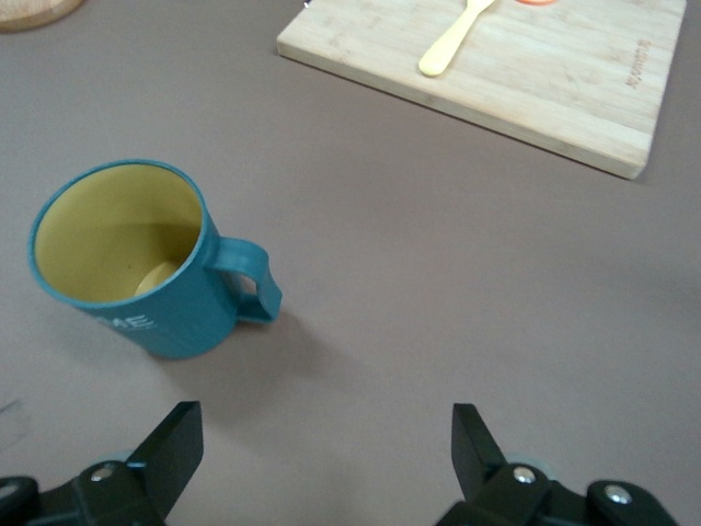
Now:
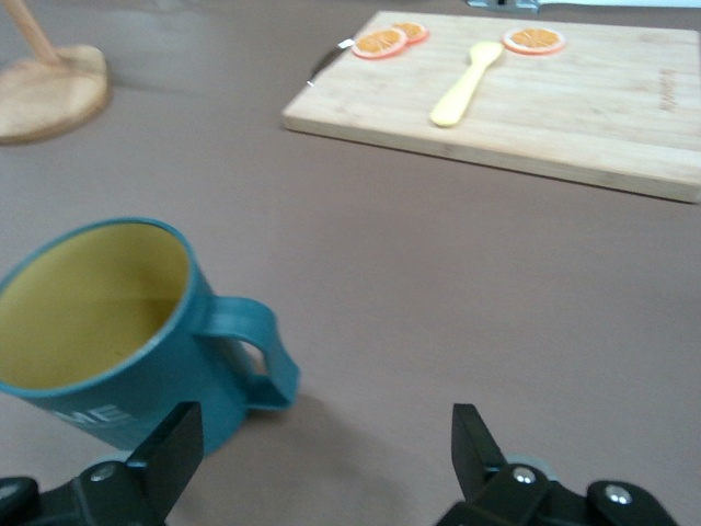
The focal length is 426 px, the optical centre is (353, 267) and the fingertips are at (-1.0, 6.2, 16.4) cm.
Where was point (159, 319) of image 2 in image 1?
[165, 241]
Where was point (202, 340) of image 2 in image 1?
[209, 271]
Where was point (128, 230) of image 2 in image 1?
[142, 170]
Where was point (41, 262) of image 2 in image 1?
[70, 193]
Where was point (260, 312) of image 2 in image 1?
[256, 254]
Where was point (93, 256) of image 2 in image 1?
[111, 189]
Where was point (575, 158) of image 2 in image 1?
[540, 125]
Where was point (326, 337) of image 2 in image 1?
[305, 266]
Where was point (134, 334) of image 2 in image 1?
[142, 251]
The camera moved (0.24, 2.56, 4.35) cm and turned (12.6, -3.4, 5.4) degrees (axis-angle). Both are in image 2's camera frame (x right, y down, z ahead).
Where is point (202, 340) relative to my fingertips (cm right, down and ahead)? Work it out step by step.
Same point in image 1: (209, 271)
Lens distortion: small
Corrected for the turn = (209, 271) rotated by (-12.6, 3.4, -5.4) degrees = (238, 378)
Parallax in y = 378 − 340 = 38 px
Pixels from centre = 378 − 267 = 111 px
Depth = (focal length × move down − pixels from centre × move ahead) / parallax = (426 × 2.56 − 111 × 4.35) / 38 = (1090.56 − 482.85) / 38 = 607.71 / 38 = 16.0 cm
Right of the camera = (x − centre x) × depth / focal length = (202 − 353) × 16.0 / 426 = -5.7 cm
Down from the camera = (y − centre y) × depth / focal length = (340 − 267) × 16.0 / 426 = 2.7 cm
From the fingertips = (right, down, depth) − fingertips = (-5.7, 2.7, 16.0) − (-1.0, 6.2, 16.4) = (-4.7, -3.5, -0.4) cm
Between the fingers? no
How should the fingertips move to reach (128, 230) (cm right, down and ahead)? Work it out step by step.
Same point in image 1: (142, 170)
Lens distortion: small
Corrected for the turn = (142, 170) rotated by (-12.6, 3.4, -5.4) degrees = (173, 285)
Parallax in y = 285 − 230 = 55 px
Pixels from centre = 285 − 267 = 18 px
Depth = (focal length × move down − pixels from centre × move ahead) / parallax = (426 × 2.56 − 18 × 4.35) / 55 = (1090.56 − 78.3) / 55 = 1012.26 / 55 = 18.4 cm
Right of the camera = (x − centre x) × depth / focal length = (128 − 353) × 18.4 / 426 = -9.7 cm
Down from the camera = (y − centre y) × depth / focal length = (230 − 267) × 18.4 / 426 = -1.6 cm
From the fingertips = (right, down, depth) − fingertips = (-9.7, -1.6, 18.4) − (-1.0, 6.2, 16.4) = (-8.7, -7.8, 2.0) cm
Between the fingers? no
